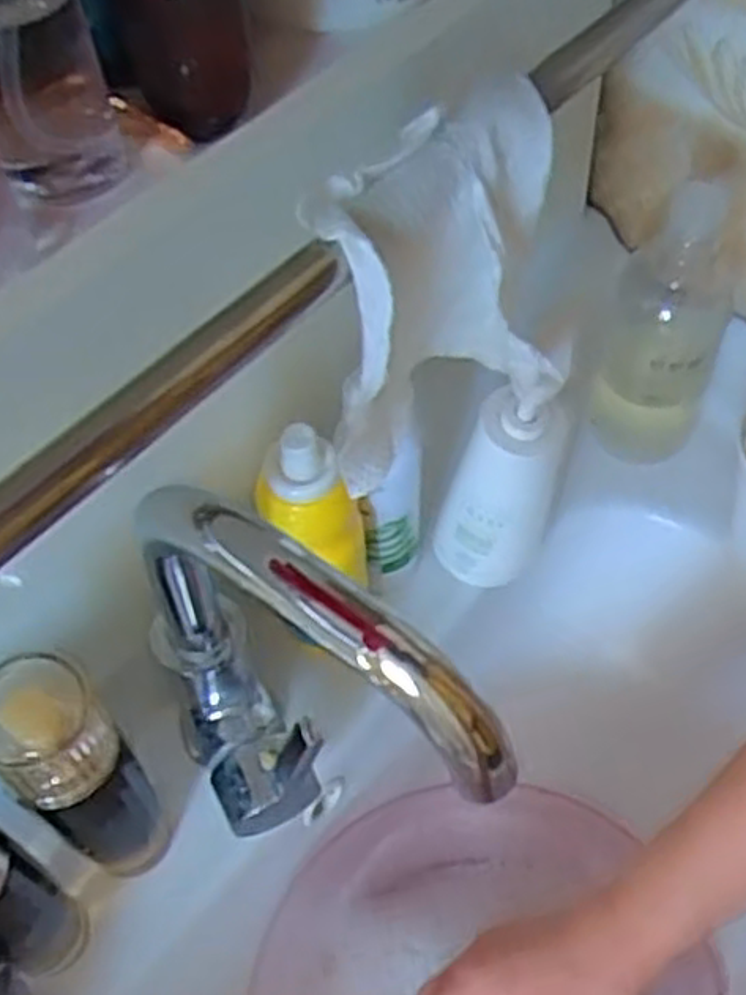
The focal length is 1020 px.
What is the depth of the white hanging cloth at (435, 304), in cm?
42.7
